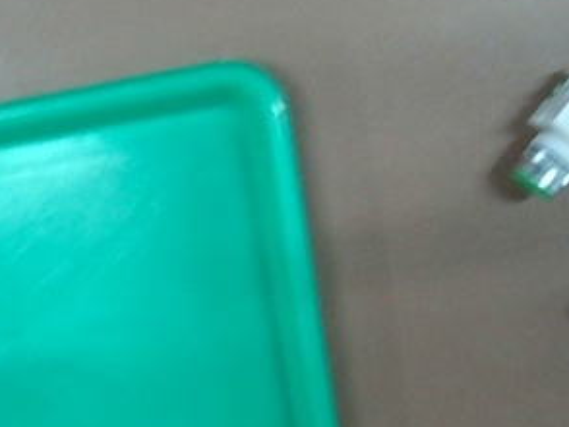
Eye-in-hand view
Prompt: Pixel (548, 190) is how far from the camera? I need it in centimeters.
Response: Around 38.2 cm.

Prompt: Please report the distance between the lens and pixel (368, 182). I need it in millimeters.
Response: Around 403 mm.

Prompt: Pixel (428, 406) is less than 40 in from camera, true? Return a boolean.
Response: True

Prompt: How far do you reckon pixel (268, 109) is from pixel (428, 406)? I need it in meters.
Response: Around 0.193 m.

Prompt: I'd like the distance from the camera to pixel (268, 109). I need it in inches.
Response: Around 14.4 in.

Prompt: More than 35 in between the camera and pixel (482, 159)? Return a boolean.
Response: False

